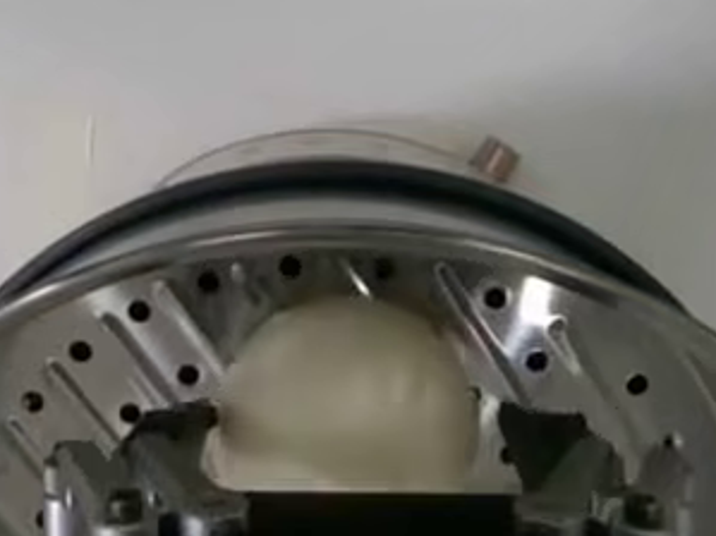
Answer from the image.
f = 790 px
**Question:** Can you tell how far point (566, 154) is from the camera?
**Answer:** 0.377m.

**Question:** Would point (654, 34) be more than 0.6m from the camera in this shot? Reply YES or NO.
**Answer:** NO.

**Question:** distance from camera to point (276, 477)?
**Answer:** 0.224m.

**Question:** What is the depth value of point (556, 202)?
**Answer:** 0.384m.

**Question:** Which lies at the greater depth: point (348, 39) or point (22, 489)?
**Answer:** Point (348, 39).

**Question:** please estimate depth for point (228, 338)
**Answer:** 0.241m.

